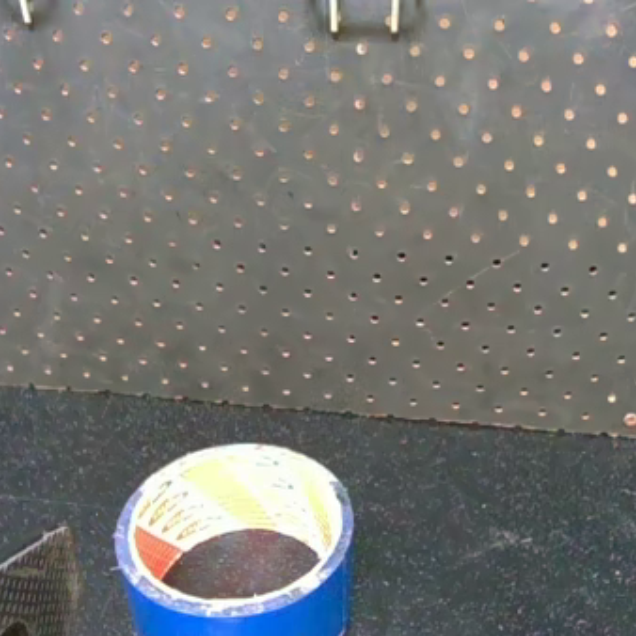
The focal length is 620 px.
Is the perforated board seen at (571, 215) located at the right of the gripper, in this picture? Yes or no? yes
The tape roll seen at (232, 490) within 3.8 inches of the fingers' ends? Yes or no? no
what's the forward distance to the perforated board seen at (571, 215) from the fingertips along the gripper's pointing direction 24 centimeters
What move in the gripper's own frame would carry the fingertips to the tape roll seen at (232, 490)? left by 6 centimeters, down by 11 centimeters and forward by 14 centimeters
